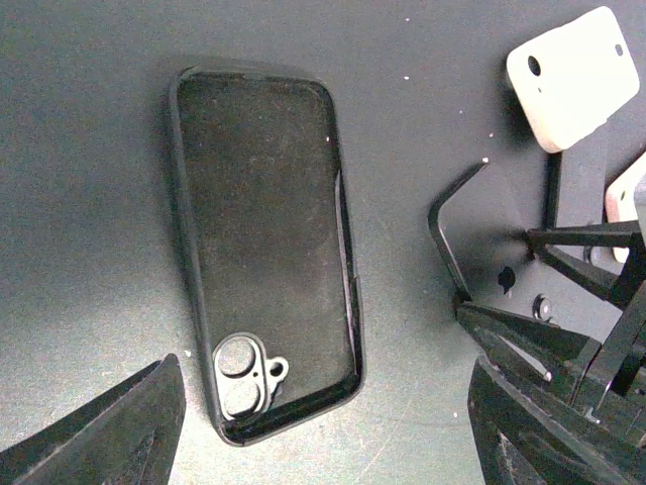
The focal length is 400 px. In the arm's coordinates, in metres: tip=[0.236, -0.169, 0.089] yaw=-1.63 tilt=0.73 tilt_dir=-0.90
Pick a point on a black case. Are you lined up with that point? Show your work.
Black case: at (263, 209)
Spot straight below the gripper: (218, 327)
Offset right in the image: about 0.019 m
Offset up in the image: about 0.049 m
Image right, in the arm's axes = (cos(yaw), sin(yaw)) = (cos(-1.63), sin(-1.63)) = (-0.059, -0.998)
Image up, in the arm's axes = (-sin(yaw), cos(yaw)) = (0.998, -0.059)
Move = offset right * image right + offset up * image up = 0.019 * (-0.059, -0.998) + 0.049 * (0.998, -0.059) = (0.048, -0.022) m
Goal = tip + move = (0.236, -0.169) + (0.048, -0.022) = (0.284, -0.191) m
Length of the move = sqrt(0.048^2 + (-0.022)^2) = 0.053 m
Lined up (within 0.02 m)? 0.053 >= 0.02, so no
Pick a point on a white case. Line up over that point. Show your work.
White case: at (586, 80)
Spot straight below the gripper: (218, 327)
Offset right in the image: about 0.283 m
Offset up in the image: about 0.165 m
Image right, in the arm's axes = (cos(yaw), sin(yaw)) = (cos(-1.63), sin(-1.63)) = (-0.059, -0.998)
Image up, in the arm's axes = (-sin(yaw), cos(yaw)) = (0.998, -0.059)
Move = offset right * image right + offset up * image up = 0.283 * (-0.059, -0.998) + 0.165 * (0.998, -0.059) = (0.148, -0.292) m
Goal = tip + move = (0.236, -0.169) + (0.148, -0.292) = (0.384, -0.461) m
Length of the move = sqrt(0.148^2 + (-0.292)^2) = 0.327 m
Lined up to begin with (within 0.02 m)? 0.327 >= 0.02, so no
